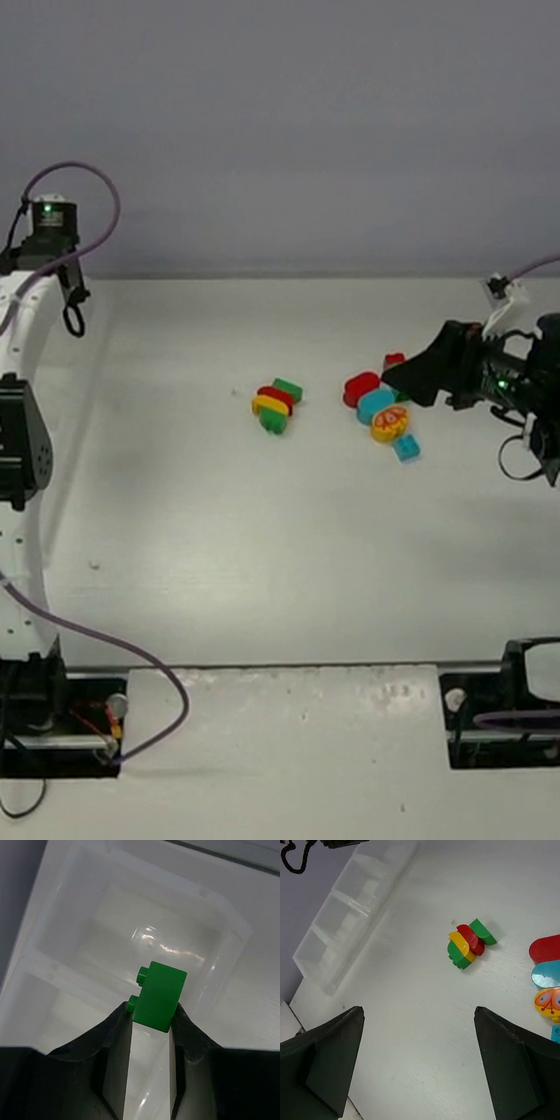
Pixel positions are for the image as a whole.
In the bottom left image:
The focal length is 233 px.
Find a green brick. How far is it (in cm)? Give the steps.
Position in the image: (159, 995)
Edge pixels: (145, 1025), (165, 965)
Size in the image = √((165 - 145)² + (1025 - 965)²) = 63 px
Physical size ≈ 3.4 cm
Distance from the camera = focal length × physical size / size in the image = 233 × 3.4 / 63 = 12.6 cm
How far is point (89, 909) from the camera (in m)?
0.26
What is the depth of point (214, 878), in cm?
25.8
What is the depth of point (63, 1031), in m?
0.28
